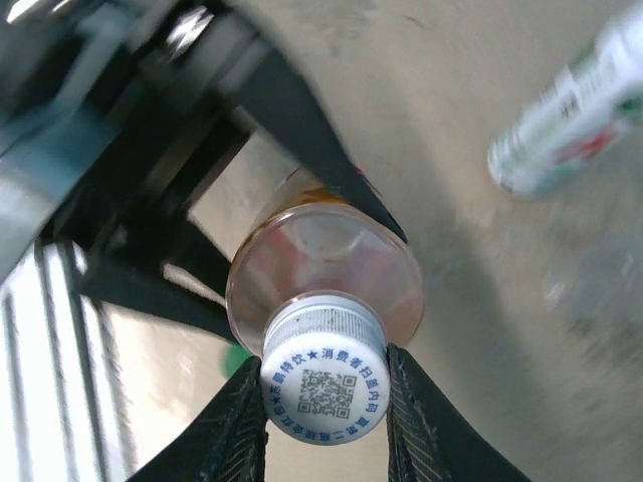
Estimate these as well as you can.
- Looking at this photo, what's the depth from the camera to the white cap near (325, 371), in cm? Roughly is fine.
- ~9 centimetres
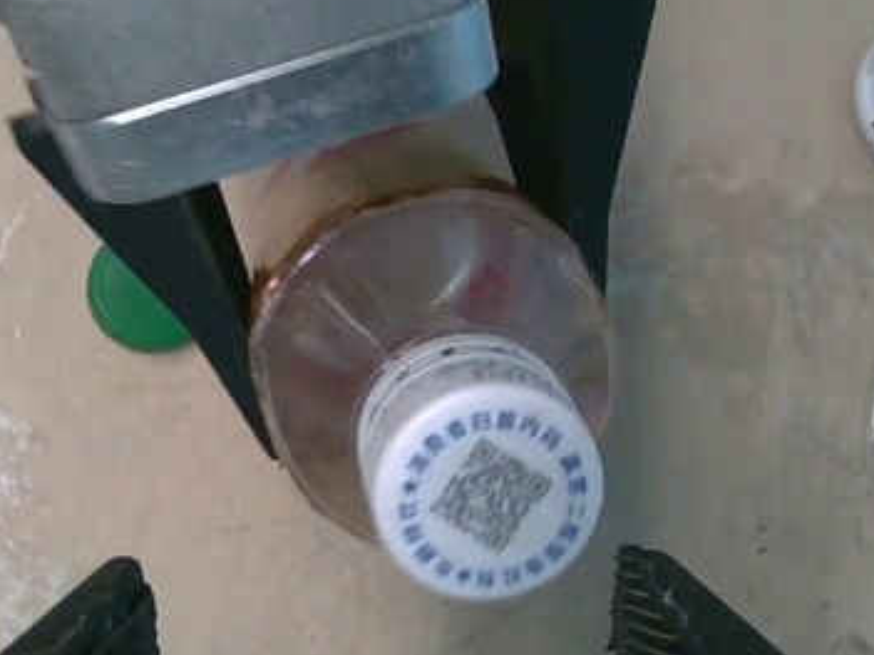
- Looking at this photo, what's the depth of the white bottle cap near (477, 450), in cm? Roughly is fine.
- ~12 centimetres
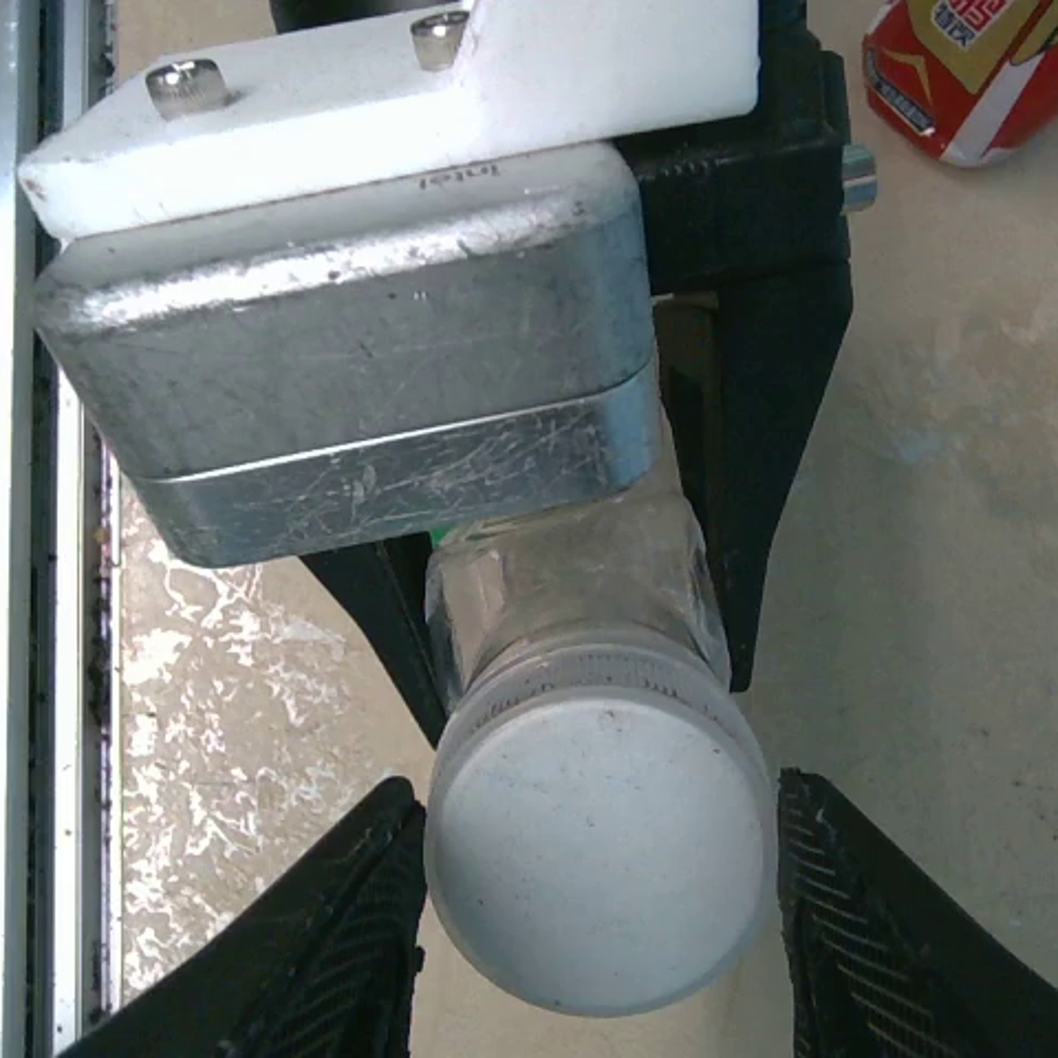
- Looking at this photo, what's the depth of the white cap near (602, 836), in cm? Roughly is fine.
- ~9 centimetres
